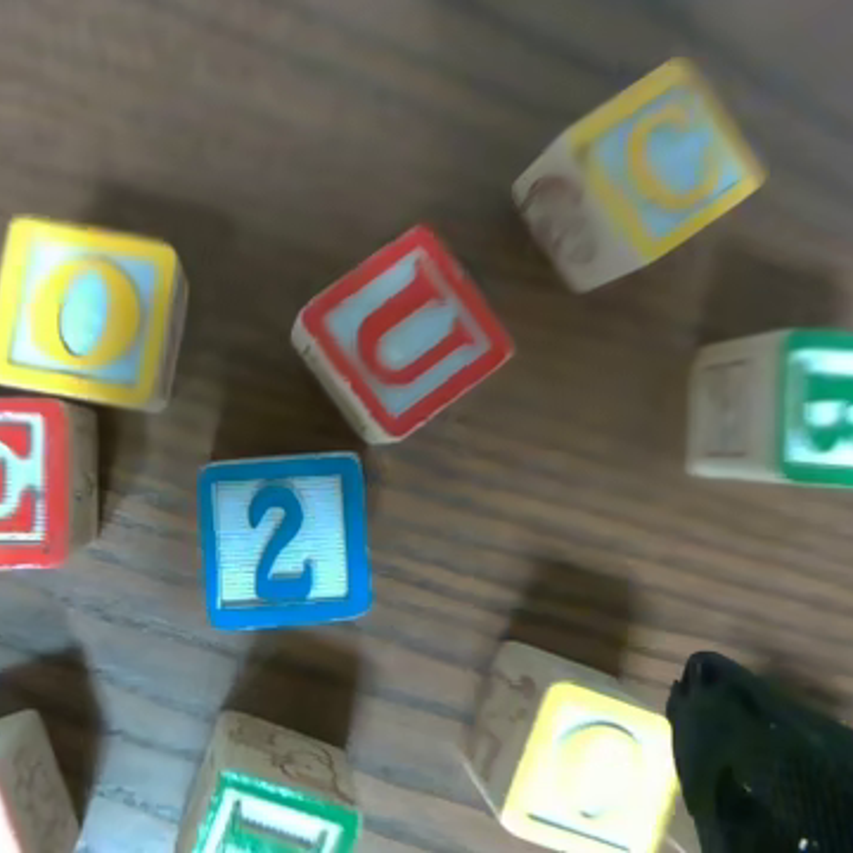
<question>I need to center on the yellow cube at (595, 764). Shift left or right?</question>
<answer>right</answer>
<question>Would the green cube at (278, 816) remain out ahead of the end effector after it moves 0.8 centimeters forward?</question>
<answer>yes</answer>
<question>i need the depth for the yellow cube at (595, 764)
In cm, please.</question>
<answer>approximately 14.0 centimeters</answer>
<question>State the lateral offset of the green cube at (278, 816) with respect to the gripper tips. In cm, please.</question>
<answer>left 0.7 centimeters</answer>
